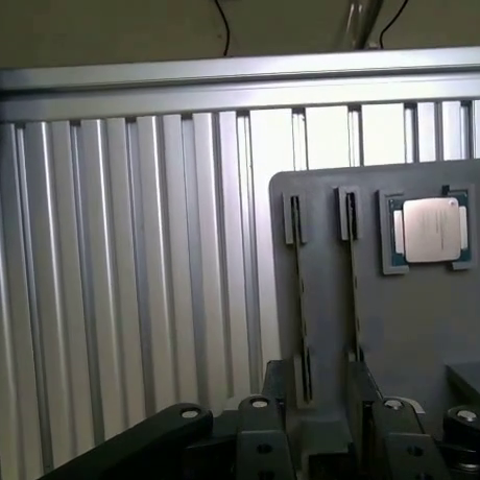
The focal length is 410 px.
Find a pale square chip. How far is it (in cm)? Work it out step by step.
Position in the image: (433, 224)
Edges: (433, 198), (436, 260)
Size in the image = sqrt((436 - 433)^2 + (260 - 198)^2) = 62 px
True size ≈ 4.2 cm
Depth = focal length * true size / size in the image = 410 * 4.2 / 62 = 27.8 cm
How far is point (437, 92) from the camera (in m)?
0.29
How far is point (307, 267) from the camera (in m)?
0.29
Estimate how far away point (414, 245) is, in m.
0.27
